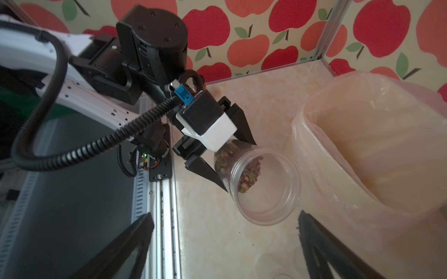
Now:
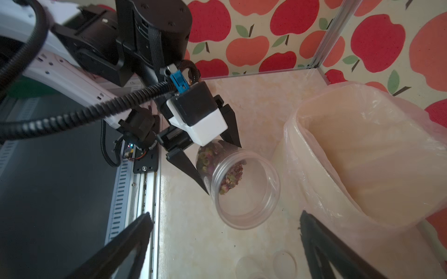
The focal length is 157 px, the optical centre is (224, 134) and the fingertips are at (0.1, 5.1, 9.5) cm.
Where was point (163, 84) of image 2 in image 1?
[169, 100]
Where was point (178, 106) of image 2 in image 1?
[186, 118]
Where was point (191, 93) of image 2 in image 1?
[196, 103]
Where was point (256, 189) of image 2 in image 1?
[275, 183]
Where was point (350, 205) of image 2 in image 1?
[366, 195]
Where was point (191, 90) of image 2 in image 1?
[195, 100]
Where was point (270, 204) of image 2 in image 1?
[291, 197]
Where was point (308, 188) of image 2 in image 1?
[321, 183]
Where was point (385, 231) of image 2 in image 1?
[405, 219]
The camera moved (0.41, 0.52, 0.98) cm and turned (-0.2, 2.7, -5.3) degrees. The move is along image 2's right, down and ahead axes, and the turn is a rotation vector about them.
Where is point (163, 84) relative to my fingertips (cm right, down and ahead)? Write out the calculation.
Same point in image 1: (169, 100)
Lens distortion: small
Corrected for the turn = (169, 100) rotated by (0.2, -2.7, 5.3) degrees = (164, 93)
Parallax in y = 93 - 84 = 9 px, too small to triangulate
Estimated depth ≈ 14.0 cm
Right of the camera ≈ -5.5 cm
Down from the camera ≈ -4.2 cm
Offset = (right, down, depth) - fingertips = (-5.5, -4.2, 14.0) - (0.1, 5.1, 9.5) = (-5.6, -9.3, 4.5) cm
If I closed now, would that point be between the fingertips? no
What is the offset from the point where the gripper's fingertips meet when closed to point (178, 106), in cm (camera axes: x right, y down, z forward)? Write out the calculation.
Same point in image 1: (186, 118)
Lens distortion: small
Corrected for the turn = (186, 118) rotated by (0.2, -2.7, 5.3) degrees = (180, 113)
Parallax in y = 113 - 106 = 7 px, too small to triangulate
Estimated depth ≈ 12.9 cm
Right of the camera = (x - centre x) × depth / focal length = (178 - 224) × 12.9 / 157 = -3.8 cm
Down from the camera = (y - centre y) × depth / focal length = (106 - 134) × 12.9 / 157 = -2.3 cm
Offset = (right, down, depth) - fingertips = (-3.8, -2.3, 12.9) - (0.1, 5.1, 9.5) = (-3.9, -7.4, 3.4) cm
If I closed now, would that point be between the fingertips? no
